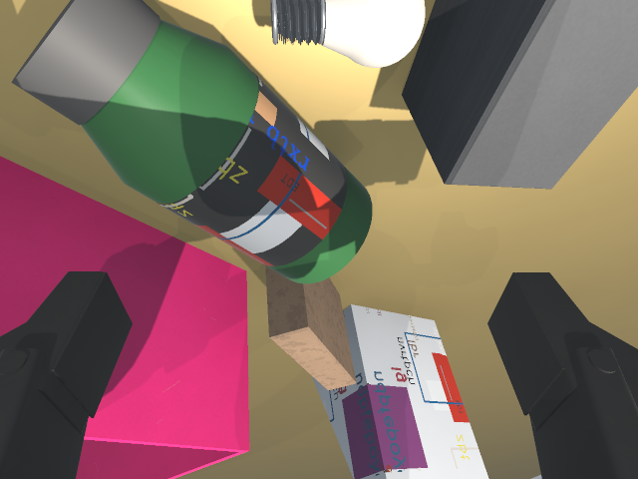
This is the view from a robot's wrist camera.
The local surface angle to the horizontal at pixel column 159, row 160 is 24 degrees.
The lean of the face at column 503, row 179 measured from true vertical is 90 degrees.
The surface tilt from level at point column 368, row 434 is 90 degrees.
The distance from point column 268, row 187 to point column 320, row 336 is 7 cm.
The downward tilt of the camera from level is 39 degrees.
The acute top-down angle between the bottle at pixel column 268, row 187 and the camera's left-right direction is 53 degrees.
